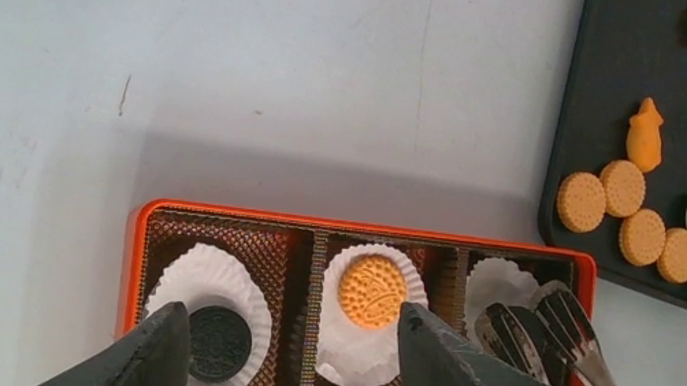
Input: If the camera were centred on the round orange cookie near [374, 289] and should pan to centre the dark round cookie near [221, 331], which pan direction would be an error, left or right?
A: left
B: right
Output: B: right
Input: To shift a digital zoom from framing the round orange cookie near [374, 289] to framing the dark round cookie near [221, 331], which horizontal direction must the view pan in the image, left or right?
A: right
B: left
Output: B: left
